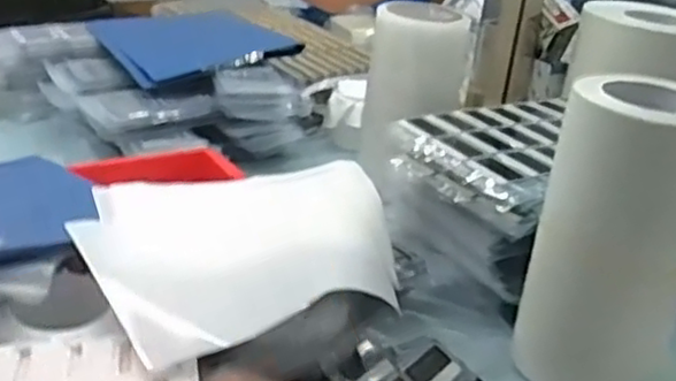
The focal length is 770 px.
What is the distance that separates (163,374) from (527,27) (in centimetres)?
82.6

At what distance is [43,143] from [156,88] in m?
0.172

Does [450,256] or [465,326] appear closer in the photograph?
[465,326]

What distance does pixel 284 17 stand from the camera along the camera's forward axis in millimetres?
1469

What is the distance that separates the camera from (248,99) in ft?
3.411

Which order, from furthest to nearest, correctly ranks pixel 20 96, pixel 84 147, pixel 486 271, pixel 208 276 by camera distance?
pixel 20 96 → pixel 84 147 → pixel 486 271 → pixel 208 276

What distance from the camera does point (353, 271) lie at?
68.5cm

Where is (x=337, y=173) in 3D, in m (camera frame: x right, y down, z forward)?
(-0.001, -0.019, 0.845)

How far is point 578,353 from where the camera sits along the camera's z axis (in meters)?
0.729

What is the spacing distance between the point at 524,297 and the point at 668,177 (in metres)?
0.183

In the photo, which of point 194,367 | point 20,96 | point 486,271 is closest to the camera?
point 194,367

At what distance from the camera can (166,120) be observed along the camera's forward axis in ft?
3.271

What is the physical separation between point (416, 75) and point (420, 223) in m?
0.202

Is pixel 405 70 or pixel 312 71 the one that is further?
pixel 312 71

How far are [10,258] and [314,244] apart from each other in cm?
25.5

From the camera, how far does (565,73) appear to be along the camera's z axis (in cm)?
116.9

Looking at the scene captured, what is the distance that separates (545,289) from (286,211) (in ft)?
0.836

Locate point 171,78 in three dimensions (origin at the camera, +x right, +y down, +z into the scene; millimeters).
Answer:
(-231, -155, 1062)

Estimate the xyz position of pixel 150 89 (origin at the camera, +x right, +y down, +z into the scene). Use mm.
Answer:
(-259, -139, 1052)

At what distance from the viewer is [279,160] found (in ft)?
3.816

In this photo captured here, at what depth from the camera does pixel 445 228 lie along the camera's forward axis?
863 mm

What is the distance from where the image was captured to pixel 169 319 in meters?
0.573

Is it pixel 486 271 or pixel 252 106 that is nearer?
pixel 486 271
